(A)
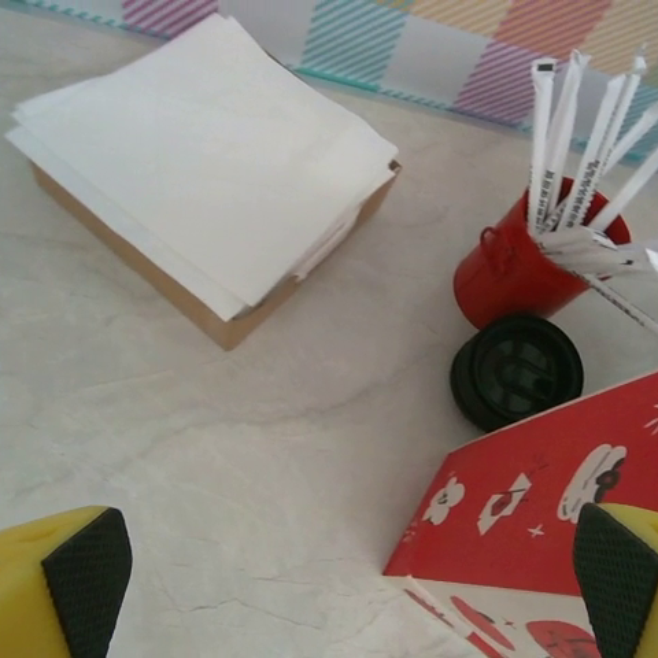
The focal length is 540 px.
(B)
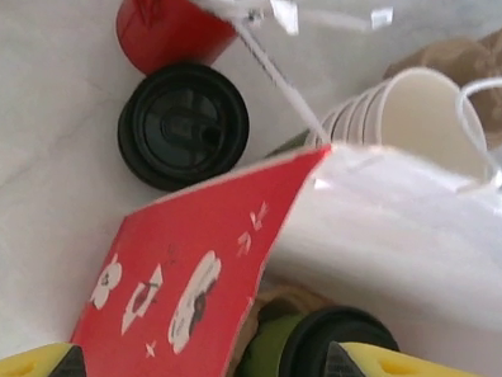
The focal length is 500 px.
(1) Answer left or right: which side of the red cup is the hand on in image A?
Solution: left
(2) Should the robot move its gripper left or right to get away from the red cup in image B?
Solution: right
